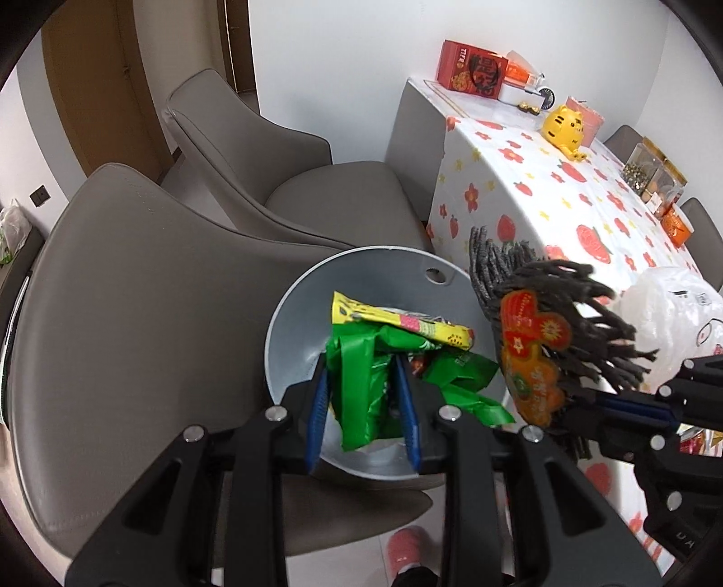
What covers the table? The table is covered with a white cloth that has a red strawberry and flower print.
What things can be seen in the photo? Grey chairs, a table with a printed cloth, a grey bin, green and yellow wrappers, a red box, a yellow tiger-like figure, a white plastic bag and black gripper parts.
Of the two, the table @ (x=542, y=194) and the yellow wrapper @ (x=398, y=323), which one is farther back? table
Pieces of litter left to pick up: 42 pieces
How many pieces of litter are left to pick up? There are 42 pieces of litter left to pick up.
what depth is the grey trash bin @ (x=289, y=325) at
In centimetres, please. 28
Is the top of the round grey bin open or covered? The top of the bin is open.
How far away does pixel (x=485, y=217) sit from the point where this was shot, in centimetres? 45
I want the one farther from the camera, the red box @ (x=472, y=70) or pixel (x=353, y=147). pixel (x=353, y=147)
